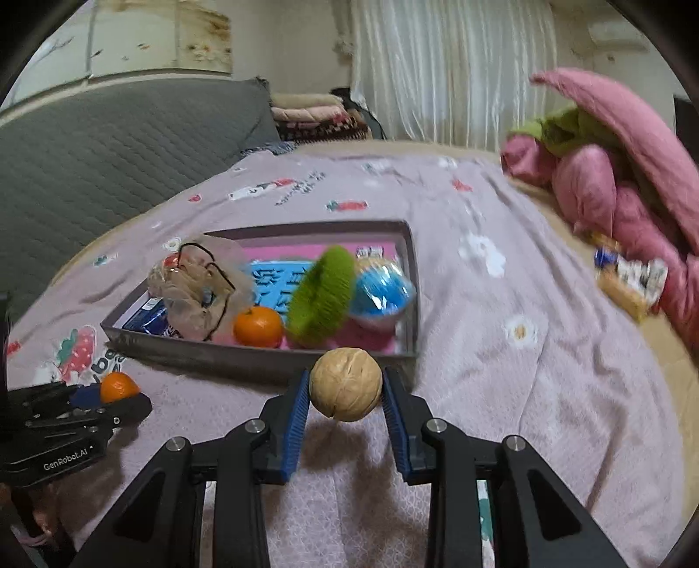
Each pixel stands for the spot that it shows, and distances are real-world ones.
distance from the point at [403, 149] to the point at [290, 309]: 1.134 metres
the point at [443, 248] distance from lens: 0.314 metres
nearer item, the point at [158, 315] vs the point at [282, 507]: the point at [282, 507]
